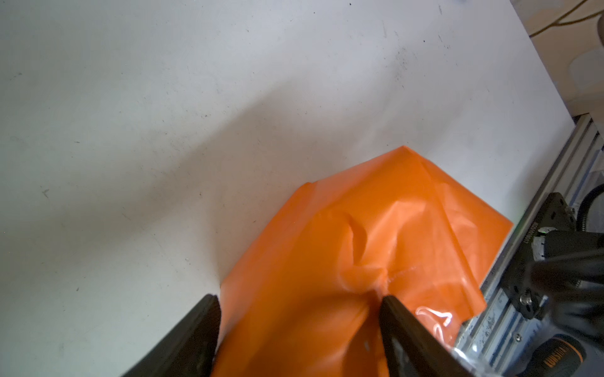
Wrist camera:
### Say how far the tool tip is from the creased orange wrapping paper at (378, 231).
approx 2 inches

